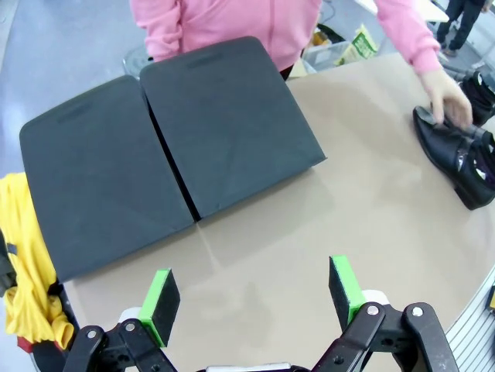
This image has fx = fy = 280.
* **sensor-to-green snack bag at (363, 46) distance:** 161.1 centimeters
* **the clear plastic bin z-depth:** 180.4 centimeters
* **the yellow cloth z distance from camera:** 60.2 centimeters
